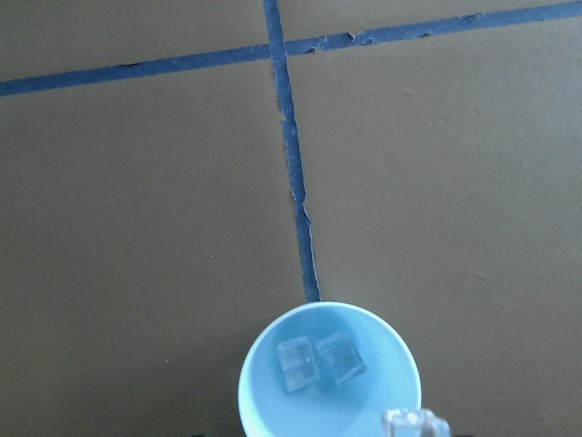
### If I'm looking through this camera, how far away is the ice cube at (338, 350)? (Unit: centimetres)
24.8

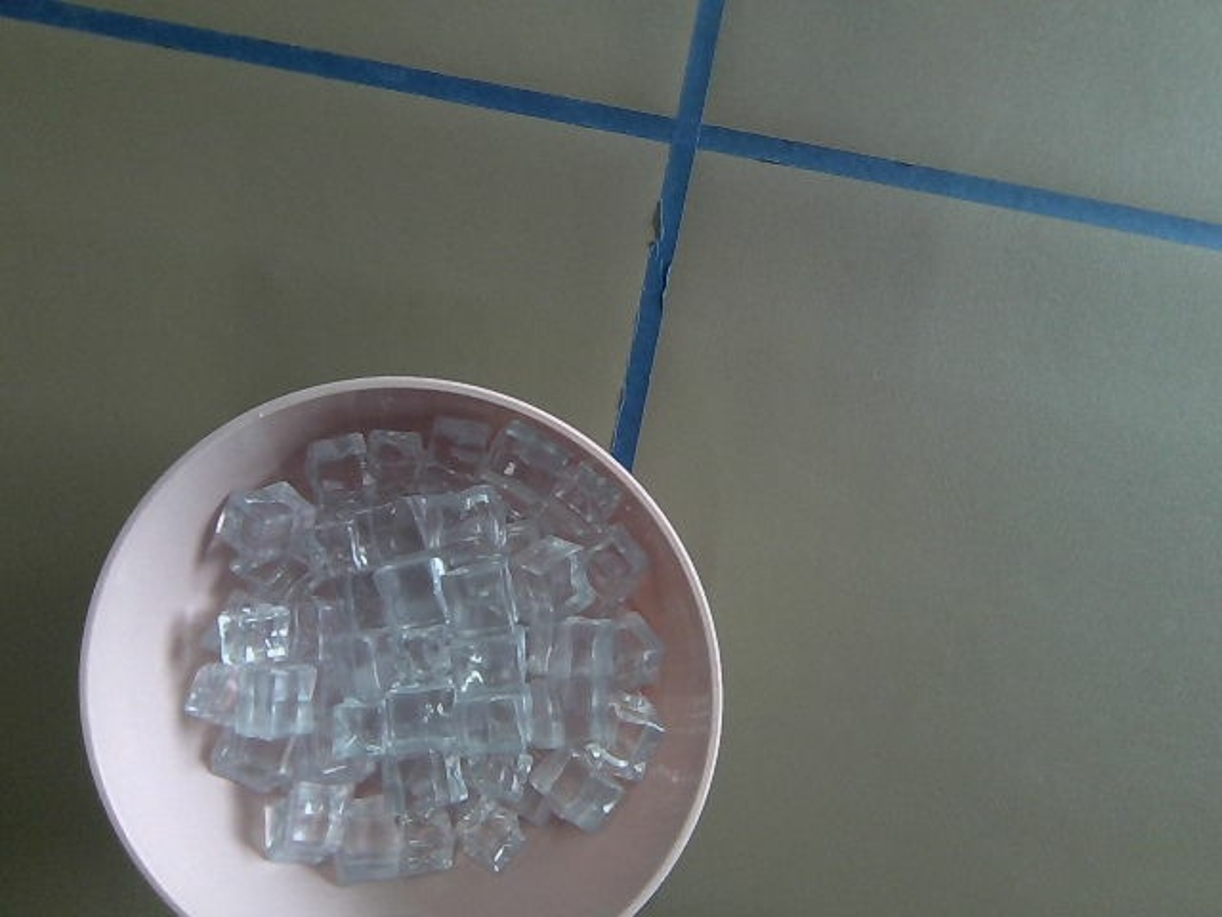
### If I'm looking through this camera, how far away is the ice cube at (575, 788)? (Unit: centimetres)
32.9

